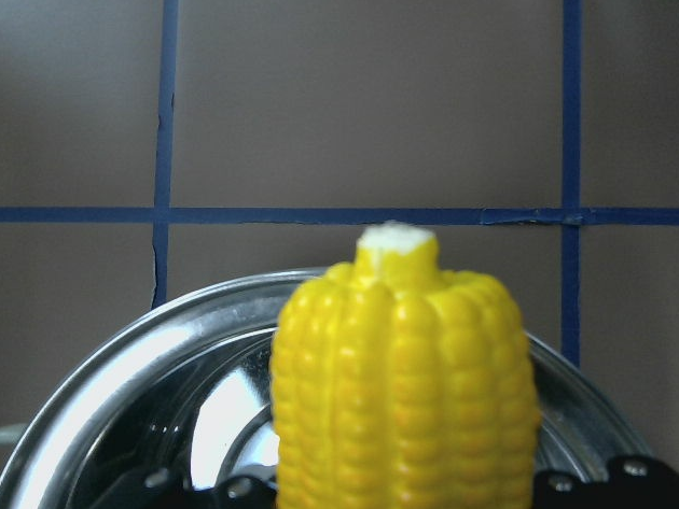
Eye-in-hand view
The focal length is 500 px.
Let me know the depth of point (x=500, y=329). 12 cm
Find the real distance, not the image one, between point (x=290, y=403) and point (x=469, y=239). 19 cm
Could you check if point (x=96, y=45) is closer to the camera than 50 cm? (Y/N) Y
